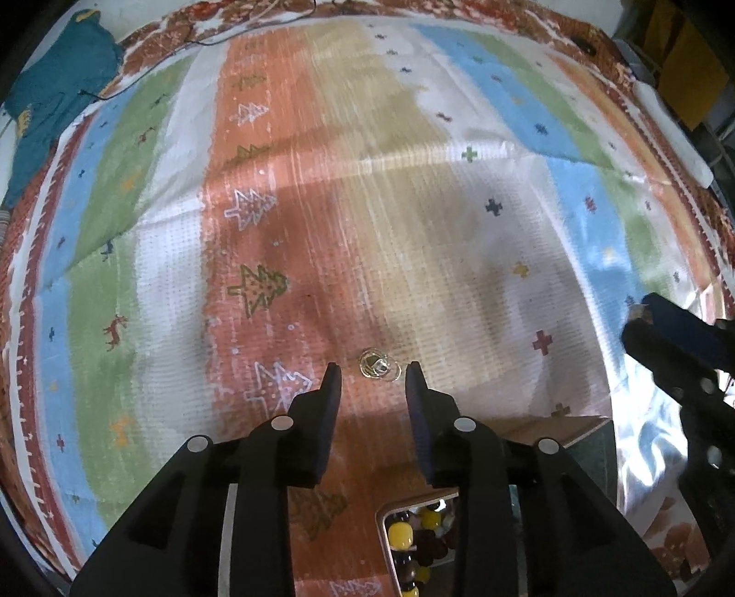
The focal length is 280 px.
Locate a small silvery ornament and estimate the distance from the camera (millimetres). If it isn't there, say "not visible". (377,367), 174 millimetres
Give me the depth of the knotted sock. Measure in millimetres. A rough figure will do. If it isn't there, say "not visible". not visible
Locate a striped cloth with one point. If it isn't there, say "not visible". (413,206)
